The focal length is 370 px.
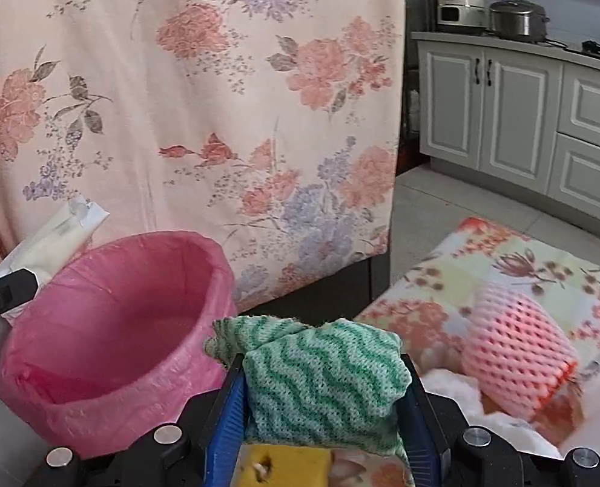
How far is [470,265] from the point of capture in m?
0.384

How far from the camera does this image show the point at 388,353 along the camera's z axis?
95 mm

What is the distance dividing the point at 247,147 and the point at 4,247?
325 mm

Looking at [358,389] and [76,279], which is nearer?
[358,389]

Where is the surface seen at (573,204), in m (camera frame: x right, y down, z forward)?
(1.211, -0.200, 1.334)

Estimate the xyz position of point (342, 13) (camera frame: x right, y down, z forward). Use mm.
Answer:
(59, -348, 482)

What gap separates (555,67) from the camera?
1.141 metres

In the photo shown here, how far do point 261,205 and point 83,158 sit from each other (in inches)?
9.86

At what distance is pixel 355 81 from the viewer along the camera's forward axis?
1.803 ft

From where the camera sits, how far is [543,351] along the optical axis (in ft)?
0.684

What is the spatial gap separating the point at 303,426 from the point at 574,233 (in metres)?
1.758

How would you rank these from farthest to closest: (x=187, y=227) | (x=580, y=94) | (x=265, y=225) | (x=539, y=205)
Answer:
(x=539, y=205) > (x=580, y=94) > (x=265, y=225) > (x=187, y=227)

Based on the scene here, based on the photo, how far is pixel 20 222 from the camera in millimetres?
310

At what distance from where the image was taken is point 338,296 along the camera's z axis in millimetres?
759

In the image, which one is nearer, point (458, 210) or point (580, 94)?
point (580, 94)

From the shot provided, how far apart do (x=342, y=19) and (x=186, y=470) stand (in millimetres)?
577

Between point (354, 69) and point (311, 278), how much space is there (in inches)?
14.02

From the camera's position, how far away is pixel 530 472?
61 mm

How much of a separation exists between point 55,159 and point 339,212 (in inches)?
17.92

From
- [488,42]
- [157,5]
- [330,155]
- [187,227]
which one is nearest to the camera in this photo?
[157,5]

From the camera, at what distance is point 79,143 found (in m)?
0.357

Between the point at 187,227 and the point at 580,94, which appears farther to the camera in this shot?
the point at 580,94

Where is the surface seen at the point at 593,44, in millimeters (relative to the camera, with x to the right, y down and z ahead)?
(1237, -906, 1063)
